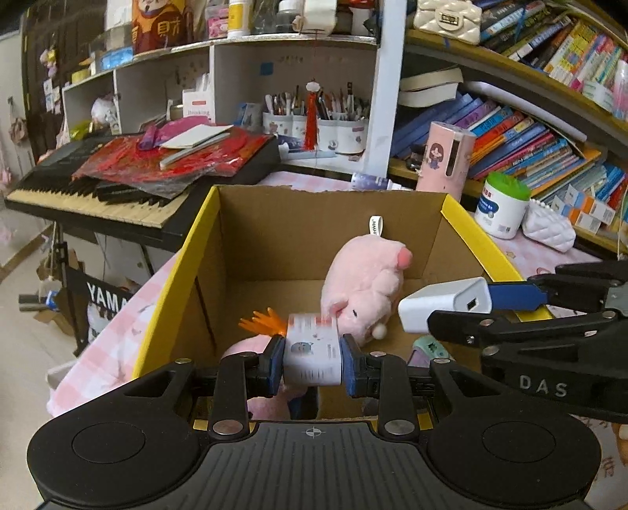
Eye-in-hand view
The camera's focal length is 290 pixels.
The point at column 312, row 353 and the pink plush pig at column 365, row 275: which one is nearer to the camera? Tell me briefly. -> Looks like the point at column 312, row 353.
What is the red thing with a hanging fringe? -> A decorative tassel
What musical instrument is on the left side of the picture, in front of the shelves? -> Keyboard
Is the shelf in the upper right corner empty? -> No, it's full of books.
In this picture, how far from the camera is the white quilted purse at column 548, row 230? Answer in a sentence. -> I'd estimate 41.9cm.
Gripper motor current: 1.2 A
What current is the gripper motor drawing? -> 1.2 A
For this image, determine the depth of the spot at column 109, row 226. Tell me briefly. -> Close to 42.2cm.
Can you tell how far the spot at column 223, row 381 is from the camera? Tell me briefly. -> Estimated at 8.1cm.
